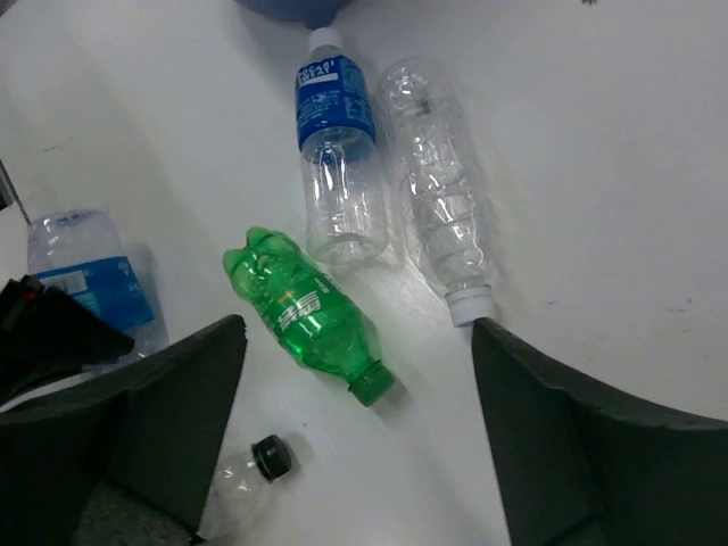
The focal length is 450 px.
width of the green plastic bottle near (x=314, y=321) in scene	5.7 centimeters.
distance from camera to the blue label near (x=332, y=99)	35.3 centimeters.
the green plastic bottle near (x=314, y=321) long side	15.4 centimeters.
the green plastic bottle near (x=314, y=321) depth estimate	31.2 centimeters.
